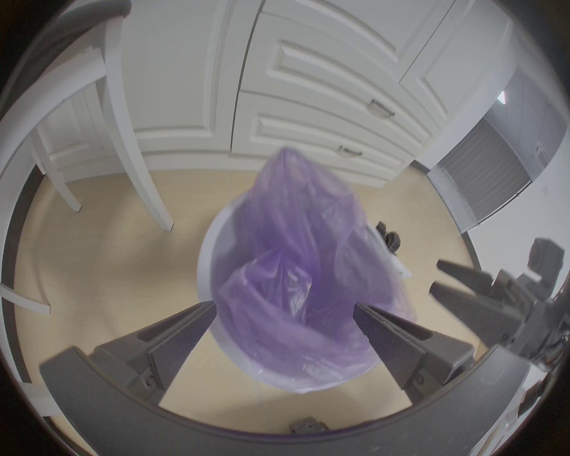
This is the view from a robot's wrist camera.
The point at (413, 221) — depth? In centimetres, please.
=> 77
The point at (223, 197) — depth? In centimetres, please.
=> 43
The point at (409, 254) — depth? In centimetres, please.
=> 60
